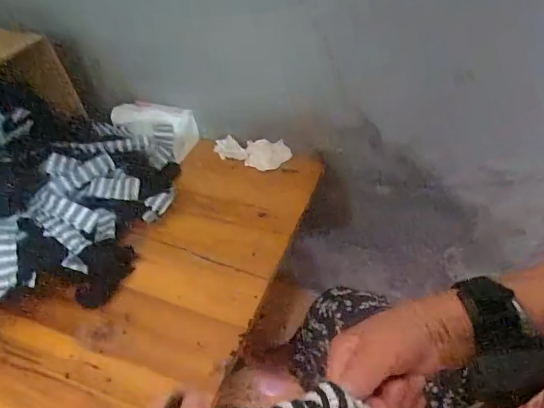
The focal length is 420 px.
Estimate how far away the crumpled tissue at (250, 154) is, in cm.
78.1
